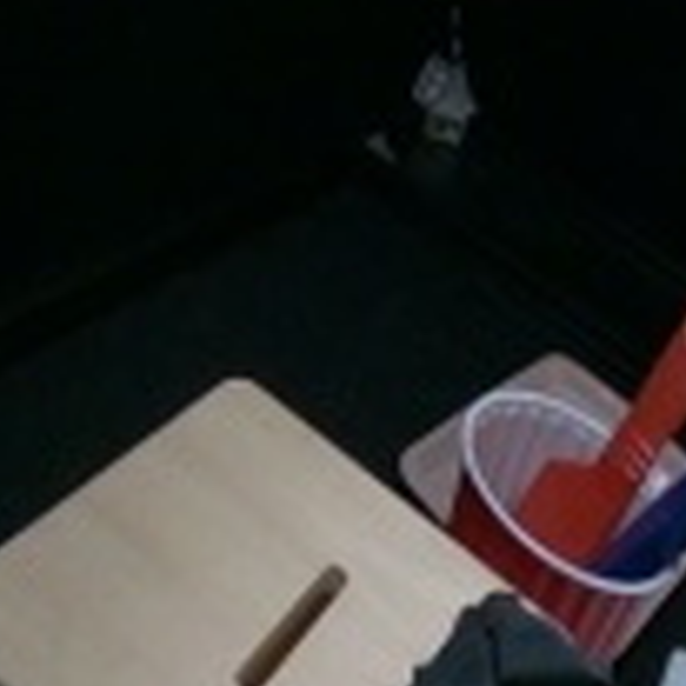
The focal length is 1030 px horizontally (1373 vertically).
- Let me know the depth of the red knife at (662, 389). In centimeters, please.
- It's roughly 40.5 centimeters from the lens.
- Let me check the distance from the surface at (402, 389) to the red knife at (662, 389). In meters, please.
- Estimated: 0.215 meters.
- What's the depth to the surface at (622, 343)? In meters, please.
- The depth is 0.700 meters.
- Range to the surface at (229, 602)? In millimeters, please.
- It's 298 millimeters away.
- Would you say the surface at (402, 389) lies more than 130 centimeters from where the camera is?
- No.
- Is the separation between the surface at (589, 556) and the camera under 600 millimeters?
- Yes.
